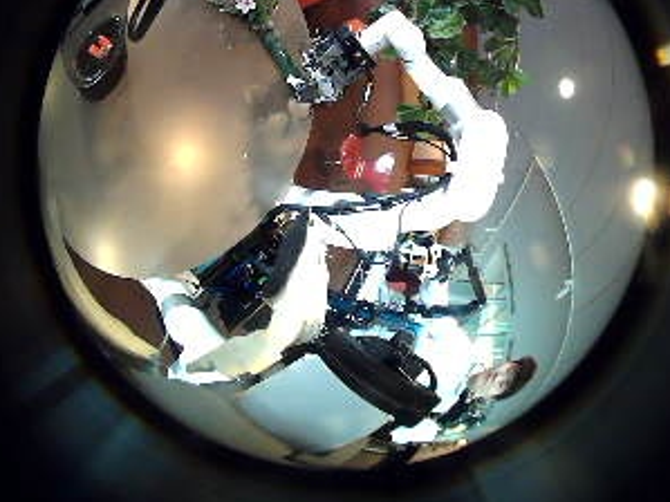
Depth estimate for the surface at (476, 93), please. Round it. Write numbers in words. two hundred sixteen centimetres
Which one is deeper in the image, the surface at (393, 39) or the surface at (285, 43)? the surface at (285, 43)
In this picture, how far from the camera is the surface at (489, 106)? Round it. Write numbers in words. two hundred thirteen centimetres
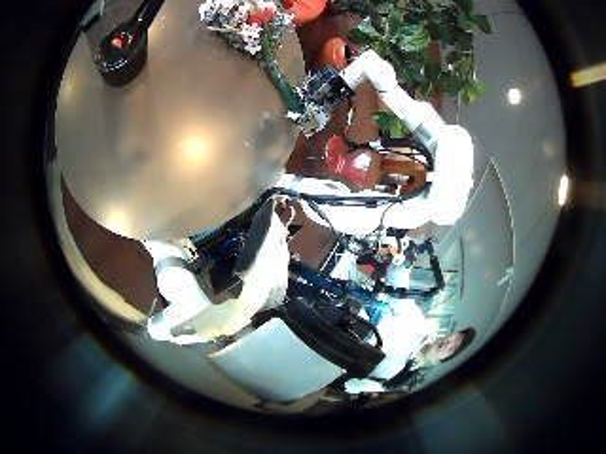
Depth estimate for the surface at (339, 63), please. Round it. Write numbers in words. one hundred fifty-nine centimetres
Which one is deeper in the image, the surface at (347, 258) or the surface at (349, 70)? the surface at (347, 258)
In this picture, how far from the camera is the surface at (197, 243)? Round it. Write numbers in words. thirty-four centimetres
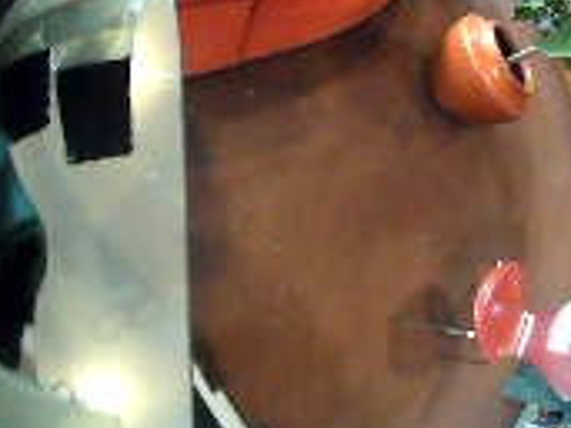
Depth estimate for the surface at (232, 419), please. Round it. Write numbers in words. seventy-five centimetres
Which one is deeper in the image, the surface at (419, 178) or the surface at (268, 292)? the surface at (419, 178)
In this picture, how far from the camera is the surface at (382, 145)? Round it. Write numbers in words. one hundred sixteen centimetres
